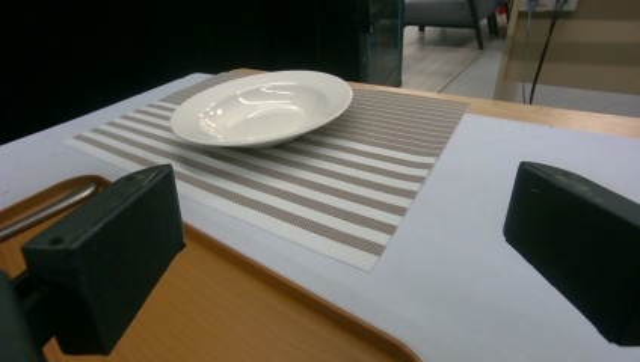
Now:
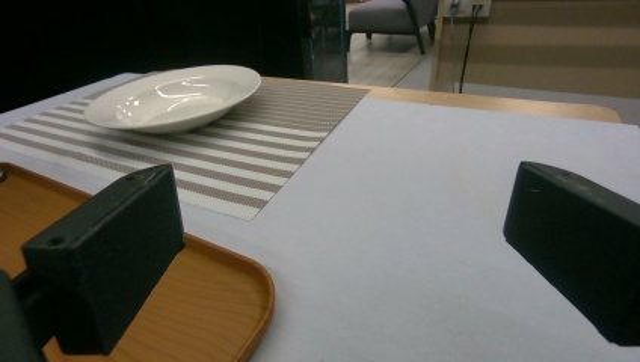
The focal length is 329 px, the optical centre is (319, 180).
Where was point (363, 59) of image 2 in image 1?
[415, 53]
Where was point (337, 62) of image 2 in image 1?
[392, 57]
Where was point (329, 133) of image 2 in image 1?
[437, 159]
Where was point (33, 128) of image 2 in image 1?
[117, 134]
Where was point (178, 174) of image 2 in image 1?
[273, 200]
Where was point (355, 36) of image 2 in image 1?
[408, 29]
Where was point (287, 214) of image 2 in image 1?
[414, 268]
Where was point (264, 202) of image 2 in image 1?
[382, 248]
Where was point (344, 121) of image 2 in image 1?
[451, 143]
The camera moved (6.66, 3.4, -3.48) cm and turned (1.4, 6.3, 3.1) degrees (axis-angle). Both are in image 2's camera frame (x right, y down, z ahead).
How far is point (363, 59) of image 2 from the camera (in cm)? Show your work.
In image 1: (415, 53)
Lens distortion: small
Corrected for the turn = (415, 53) rotated by (-1.4, -6.3, -3.1) degrees = (370, 61)
Shift in x = 370 - 363 = 7 px, too small to triangulate
Depth ≈ 314.0 cm
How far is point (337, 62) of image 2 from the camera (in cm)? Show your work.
In image 1: (392, 57)
Lens distortion: small
Corrected for the turn = (392, 57) rotated by (-1.4, -6.3, -3.1) degrees = (348, 65)
Shift in x = 348 - 337 = 11 px
Pixels from centre = 348 - 319 = 29 px
Depth = (focal length · move right - pixels from centre · move ahead) / shift = (329 · 6.66 - 29 · (-3.48)) / 11 = (2191.14 - (-100.92)) / 11 = 2292.06 / 11 = 208.4 cm
